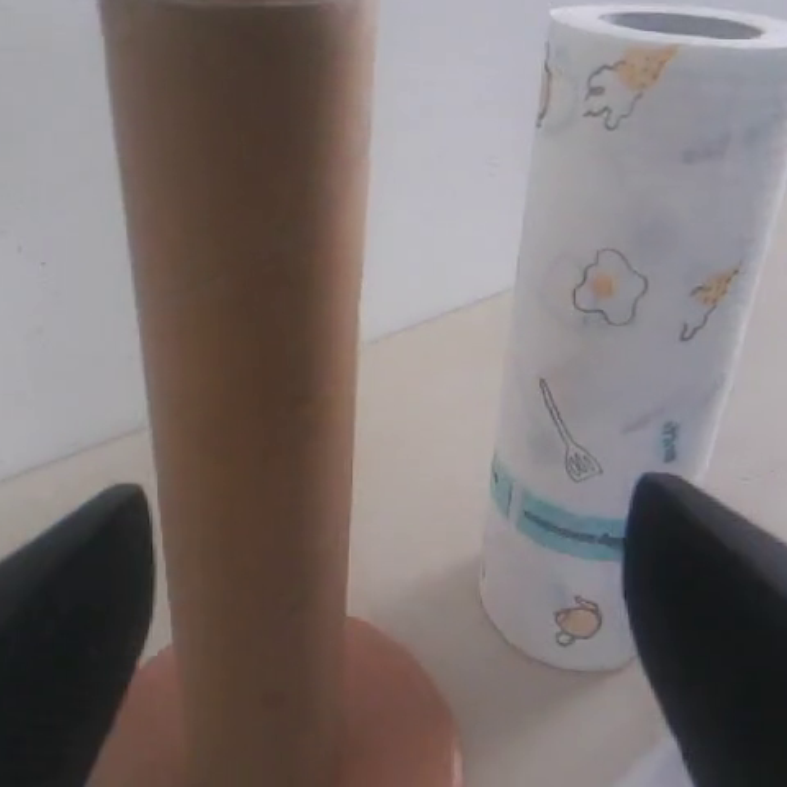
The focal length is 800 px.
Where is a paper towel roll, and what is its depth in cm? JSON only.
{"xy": [668, 122], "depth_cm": 22.5}
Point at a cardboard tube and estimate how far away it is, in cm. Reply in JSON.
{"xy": [241, 99], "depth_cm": 13.6}
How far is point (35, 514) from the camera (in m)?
0.40
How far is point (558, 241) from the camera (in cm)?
25.9
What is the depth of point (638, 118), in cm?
22.8
